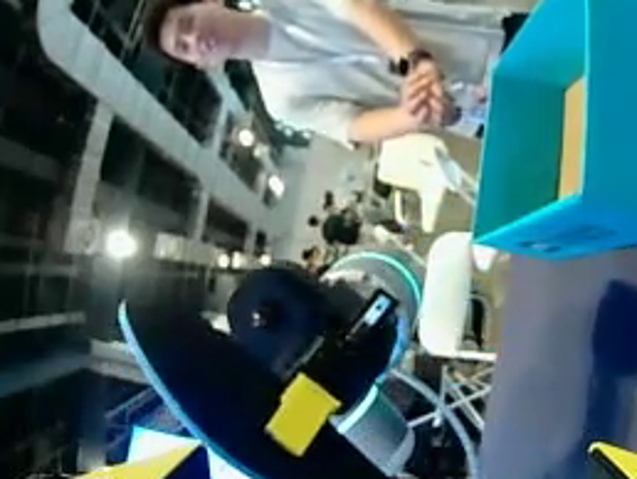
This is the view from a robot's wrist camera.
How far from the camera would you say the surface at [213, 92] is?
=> 301.9 in
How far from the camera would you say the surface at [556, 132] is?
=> 30.7 in
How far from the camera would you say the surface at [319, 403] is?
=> 10.1 in
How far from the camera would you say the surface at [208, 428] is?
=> 8.2 in
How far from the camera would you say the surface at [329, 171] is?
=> 273.7 in
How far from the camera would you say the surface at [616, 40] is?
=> 16.5 in
